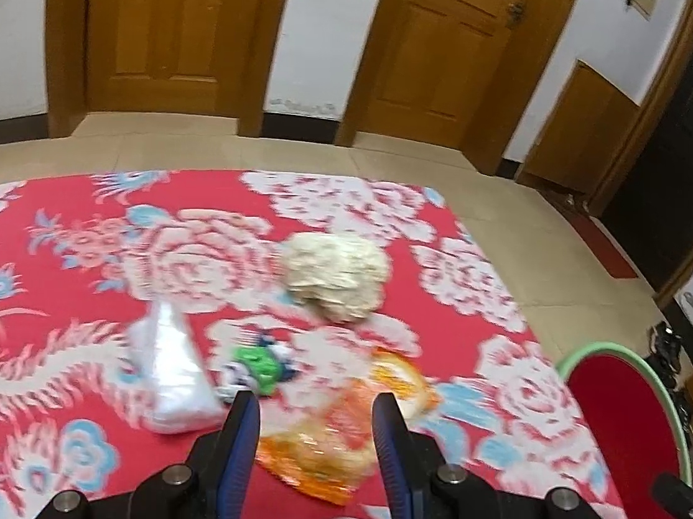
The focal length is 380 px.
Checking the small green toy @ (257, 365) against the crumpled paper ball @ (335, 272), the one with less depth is the small green toy.
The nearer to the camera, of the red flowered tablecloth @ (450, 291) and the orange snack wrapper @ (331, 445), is the orange snack wrapper.
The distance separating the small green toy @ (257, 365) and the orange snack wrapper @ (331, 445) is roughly 5.6 cm.
